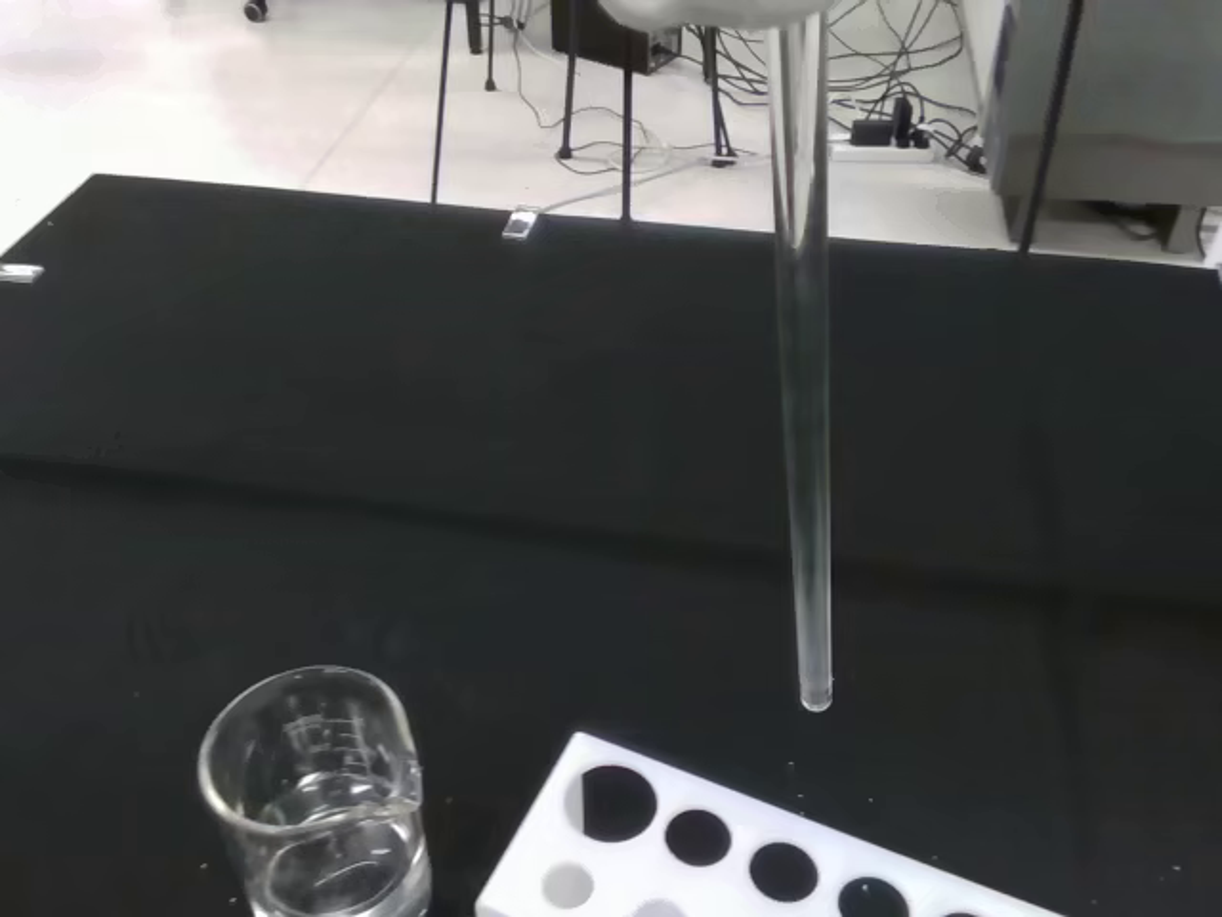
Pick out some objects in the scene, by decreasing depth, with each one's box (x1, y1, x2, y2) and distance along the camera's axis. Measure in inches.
white power strip: [831, 141, 936, 164], 102.8 in
glass beaker: [199, 667, 432, 917], 17.3 in
white power strip: [475, 734, 1054, 917], 14.8 in

